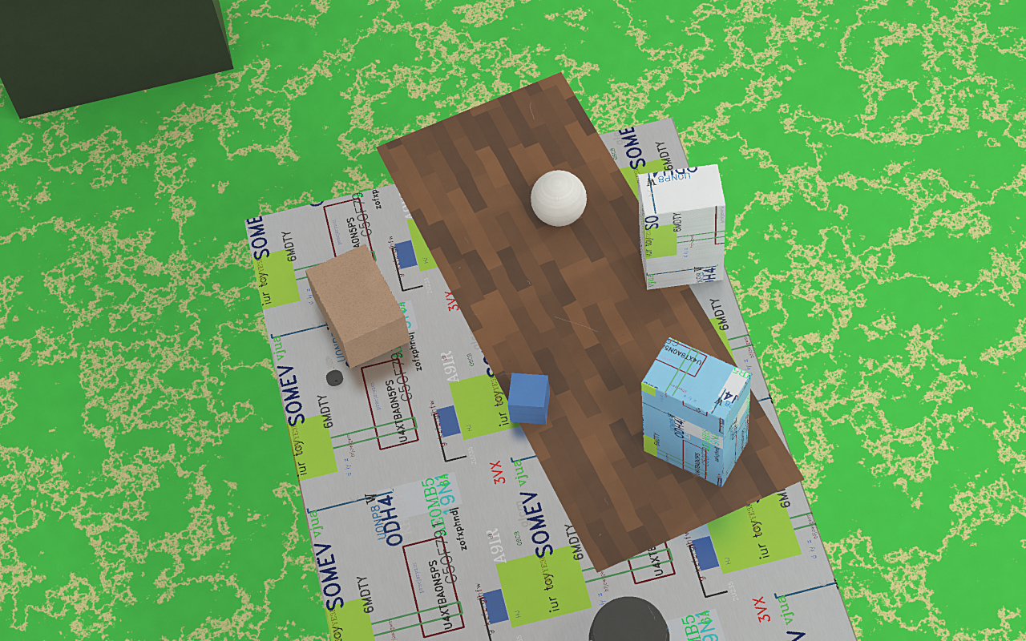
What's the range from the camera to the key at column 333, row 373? The range from the camera to the key at column 333, row 373 is 235 cm.
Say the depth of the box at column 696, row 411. From the viewpoint of this photo, the box at column 696, row 411 is 212 cm away.
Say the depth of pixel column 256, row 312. The distance between the lens and pixel column 256, row 312 is 335 cm.
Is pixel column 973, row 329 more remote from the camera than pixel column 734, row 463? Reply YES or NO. YES.
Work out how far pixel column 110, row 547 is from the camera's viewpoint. The distance between the lens and pixel column 110, row 547 is 315 cm.
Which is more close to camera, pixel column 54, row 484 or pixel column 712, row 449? For pixel column 54, row 484 versus pixel column 712, row 449, closer to the camera is pixel column 712, row 449.
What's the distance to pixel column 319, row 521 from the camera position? Pixel column 319, row 521 sits 225 cm from the camera.
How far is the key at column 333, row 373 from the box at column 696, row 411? Measured in 3D, the distance from the key at column 333, row 373 to the box at column 696, row 411 is 46 cm.
